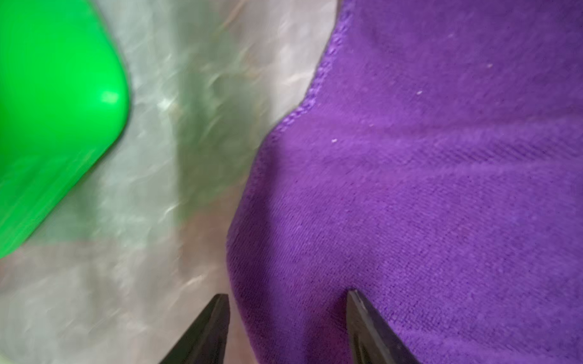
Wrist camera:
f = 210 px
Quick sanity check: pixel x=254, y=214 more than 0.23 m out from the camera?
no

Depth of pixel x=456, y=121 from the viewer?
0.076 m

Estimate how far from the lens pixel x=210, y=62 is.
0.107 m

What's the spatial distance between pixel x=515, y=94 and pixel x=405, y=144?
0.035 m

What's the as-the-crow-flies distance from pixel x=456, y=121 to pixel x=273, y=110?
0.072 m

